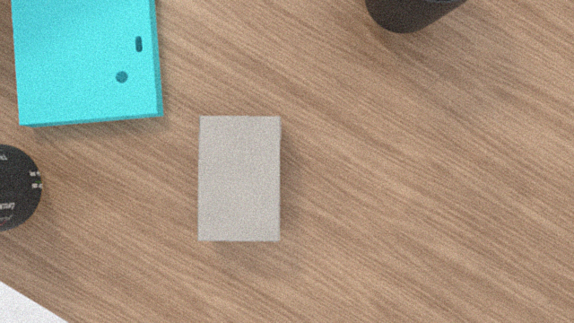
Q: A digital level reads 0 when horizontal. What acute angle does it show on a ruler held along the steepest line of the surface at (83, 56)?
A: Around 0 deg.
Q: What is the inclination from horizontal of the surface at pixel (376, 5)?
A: Around 82 deg.
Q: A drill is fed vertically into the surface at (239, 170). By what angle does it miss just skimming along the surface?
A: Around 90 deg.
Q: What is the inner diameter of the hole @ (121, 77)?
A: Around 1 cm.
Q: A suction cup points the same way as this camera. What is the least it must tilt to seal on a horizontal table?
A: Around 2 deg.
